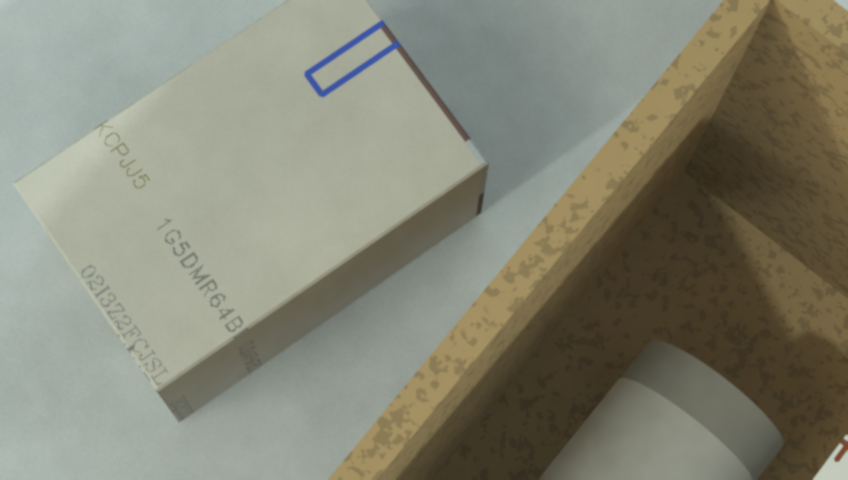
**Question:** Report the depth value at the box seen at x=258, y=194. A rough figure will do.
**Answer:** 62 cm, roughly.

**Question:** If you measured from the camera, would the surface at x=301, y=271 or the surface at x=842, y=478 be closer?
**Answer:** It looks like the surface at x=842, y=478 is nearer.

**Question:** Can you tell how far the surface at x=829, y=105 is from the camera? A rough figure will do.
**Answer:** 55 cm, roughly.

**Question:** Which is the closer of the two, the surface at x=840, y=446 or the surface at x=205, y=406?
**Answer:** Going with the surface at x=840, y=446.

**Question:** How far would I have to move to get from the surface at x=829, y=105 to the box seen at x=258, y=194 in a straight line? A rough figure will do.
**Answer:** Roughly 17 cm.

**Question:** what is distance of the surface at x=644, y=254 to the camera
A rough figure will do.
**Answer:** Around 68 cm.

